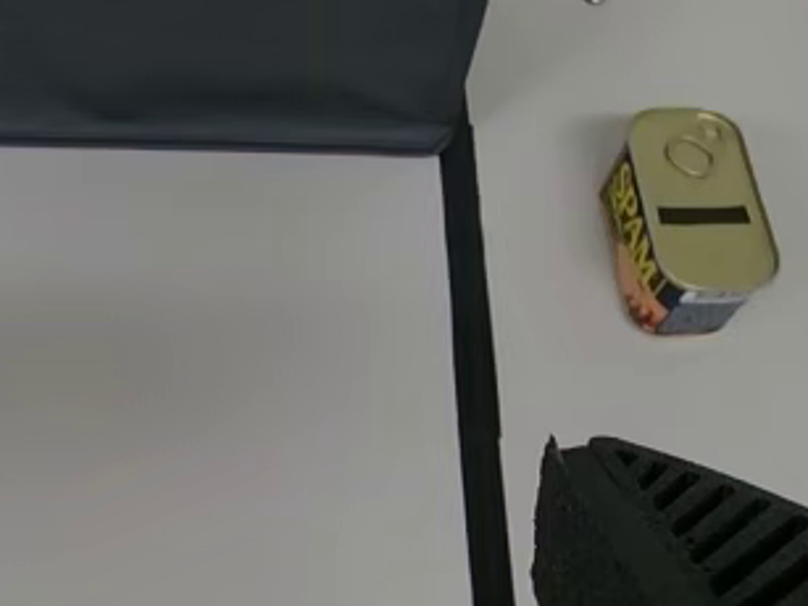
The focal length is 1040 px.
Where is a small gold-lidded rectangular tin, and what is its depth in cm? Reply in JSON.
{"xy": [685, 209], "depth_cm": 46.6}
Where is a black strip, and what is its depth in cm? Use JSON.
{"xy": [469, 280], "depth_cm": 50.0}
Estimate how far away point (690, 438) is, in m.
0.469
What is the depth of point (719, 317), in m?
0.473
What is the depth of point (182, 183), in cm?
52.0
